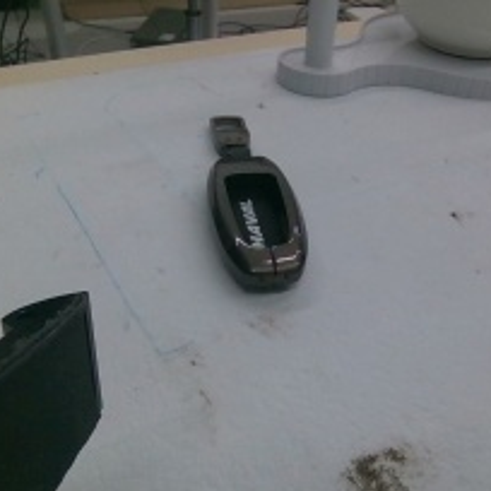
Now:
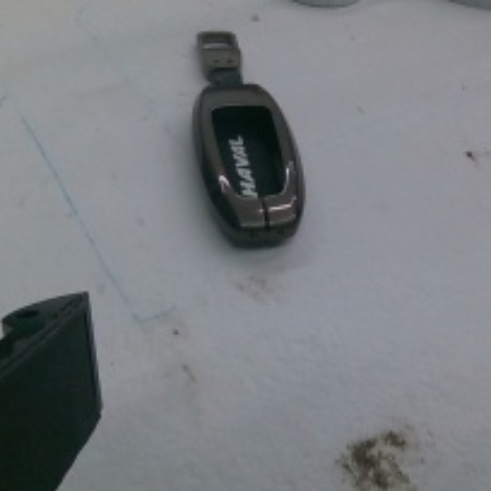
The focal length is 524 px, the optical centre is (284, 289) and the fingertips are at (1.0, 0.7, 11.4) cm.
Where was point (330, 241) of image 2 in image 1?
[331, 287]
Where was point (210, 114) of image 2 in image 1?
[223, 180]
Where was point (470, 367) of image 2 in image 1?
[462, 392]
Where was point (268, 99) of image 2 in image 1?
[273, 168]
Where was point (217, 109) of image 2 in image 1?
[229, 176]
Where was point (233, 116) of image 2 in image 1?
[243, 183]
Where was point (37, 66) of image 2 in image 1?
[70, 145]
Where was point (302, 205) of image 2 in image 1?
[305, 255]
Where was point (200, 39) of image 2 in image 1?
[213, 122]
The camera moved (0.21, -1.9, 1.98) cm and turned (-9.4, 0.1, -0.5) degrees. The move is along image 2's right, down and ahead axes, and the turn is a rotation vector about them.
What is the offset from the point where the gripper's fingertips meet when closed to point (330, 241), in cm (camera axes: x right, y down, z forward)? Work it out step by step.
In image 1: (331, 287)
Lens distortion: small
Without the rotation = (331, 287) rotated by (9.4, -0.1, 0.5) degrees = (331, 201)
Shift in y = 201 - 241 = -40 px
Pixels from centre = 201 - 289 = -88 px
Depth = (focal length * move down - pixels from centre * move ahead) / shift = (524 * (-1.9) - (-88) * 1.98) / (-40) = (-995.6 - (-174.24)) / (-40) = -821.36 / (-40) = 20.5 cm
Right of the camera = (x - centre x) * depth / focal length = (330 - 284) * 20.5 / 524 = 1.8 cm
Down from the camera = (y - centre y) * depth / focal length = (241 - 289) * 20.5 / 524 = -1.9 cm
From the fingertips = (right, down, depth) - fingertips = (1.8, -1.9, 20.5) - (1.0, 0.7, 11.4) = (0.8, -2.6, 9.1) cm
Between the fingers? no
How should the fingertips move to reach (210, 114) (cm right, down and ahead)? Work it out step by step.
In image 1: (223, 180)
Lens distortion: small
Without the rotation = (223, 180) rotated by (9.4, -0.1, 0.5) degrees = (220, 86)
Shift in y = 86 - 114 = -28 px
Pixels from centre = 86 - 289 = -203 px
Depth = (focal length * move down - pixels from centre * move ahead) / shift = (524 * (-1.9) - (-203) * 1.98) / (-28) = (-995.6 - (-401.94)) / (-28) = -593.66 / (-28) = 21.2 cm
Right of the camera = (x - centre x) * depth / focal length = (210 - 284) * 21.2 / 524 = -3.0 cm
Down from the camera = (y - centre y) * depth / focal length = (114 - 289) * 21.2 / 524 = -7.1 cm
From the fingertips = (right, down, depth) - fingertips = (-3.0, -7.1, 21.2) - (1.0, 0.7, 11.4) = (-4.0, -7.8, 9.8) cm
Between the fingers? no
